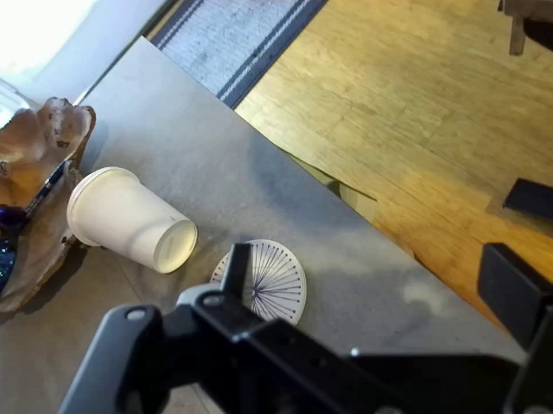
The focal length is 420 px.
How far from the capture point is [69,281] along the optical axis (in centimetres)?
51.7

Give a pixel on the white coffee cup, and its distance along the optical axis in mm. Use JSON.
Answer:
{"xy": [132, 222], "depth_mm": 409}

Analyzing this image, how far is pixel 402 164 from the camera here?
1.222 m

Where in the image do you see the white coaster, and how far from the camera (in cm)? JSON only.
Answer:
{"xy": [281, 281], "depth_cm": 37.8}

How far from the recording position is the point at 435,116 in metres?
1.229

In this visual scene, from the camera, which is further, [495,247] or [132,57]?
[132,57]

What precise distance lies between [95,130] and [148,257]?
298 millimetres

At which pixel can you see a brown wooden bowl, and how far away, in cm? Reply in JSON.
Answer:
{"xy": [18, 144], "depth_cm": 62.0}

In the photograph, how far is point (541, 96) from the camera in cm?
110.2

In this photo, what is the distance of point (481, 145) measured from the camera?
1.133 metres

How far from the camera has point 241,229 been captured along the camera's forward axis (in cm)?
42.8

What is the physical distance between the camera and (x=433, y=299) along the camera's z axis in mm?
321

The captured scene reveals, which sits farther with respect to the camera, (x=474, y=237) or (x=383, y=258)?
(x=474, y=237)

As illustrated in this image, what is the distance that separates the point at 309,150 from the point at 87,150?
2.909 feet

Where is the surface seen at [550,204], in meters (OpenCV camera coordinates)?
(0.595, -0.004, 0.904)

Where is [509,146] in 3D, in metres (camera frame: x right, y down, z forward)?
(0.611, -0.158, 1.097)

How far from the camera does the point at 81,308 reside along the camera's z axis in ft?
1.609

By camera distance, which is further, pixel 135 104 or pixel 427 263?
pixel 427 263

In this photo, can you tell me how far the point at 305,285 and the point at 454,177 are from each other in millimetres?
904

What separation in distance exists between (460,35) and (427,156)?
1.345ft
